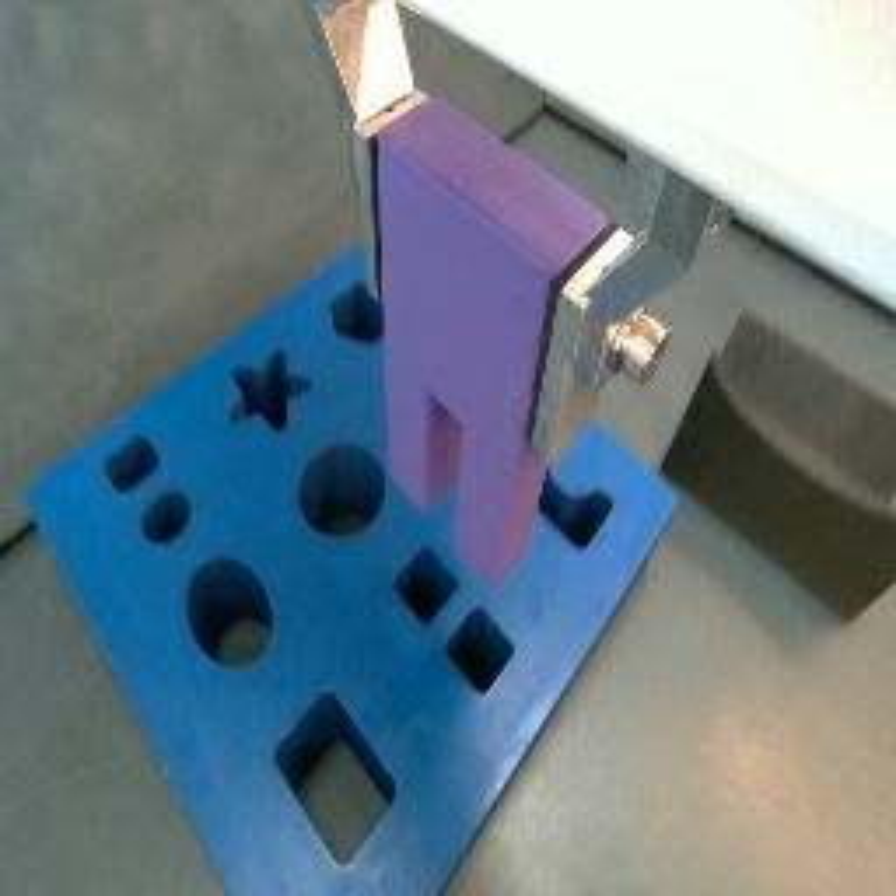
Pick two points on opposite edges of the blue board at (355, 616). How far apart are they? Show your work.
True span: about 23.3 cm
Edge pixels: (107, 434), (530, 744)
Span in the image = sqrt((530 - 107)^2 + (744 - 434)^2) = 524 px
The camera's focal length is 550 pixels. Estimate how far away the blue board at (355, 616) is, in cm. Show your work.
Depth = focal length * true span / span in the image = 550 * 23.3 / 524 = 24.5 cm
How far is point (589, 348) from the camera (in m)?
0.117
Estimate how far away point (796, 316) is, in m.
0.430
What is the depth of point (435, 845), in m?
0.197
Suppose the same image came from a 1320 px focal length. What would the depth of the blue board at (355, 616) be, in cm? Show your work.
Depth = focal length * true span / span in the image = 1320 * 23.3 / 524 = 58.7 cm
